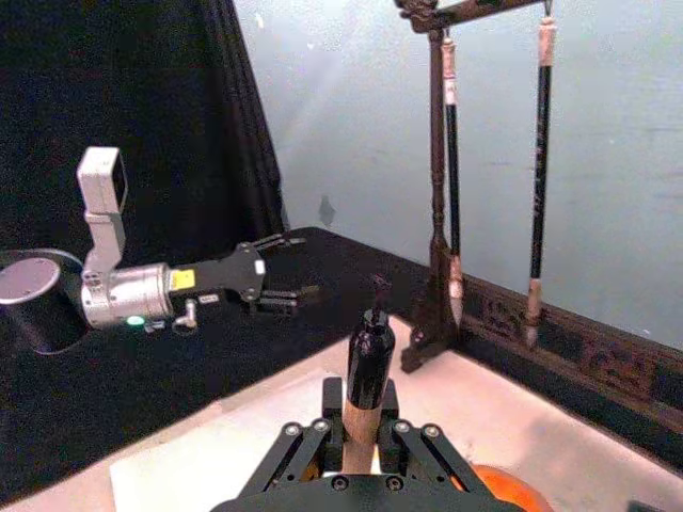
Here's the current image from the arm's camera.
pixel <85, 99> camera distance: 82.4 cm
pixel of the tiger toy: Not in frame
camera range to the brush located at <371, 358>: 15.2 cm
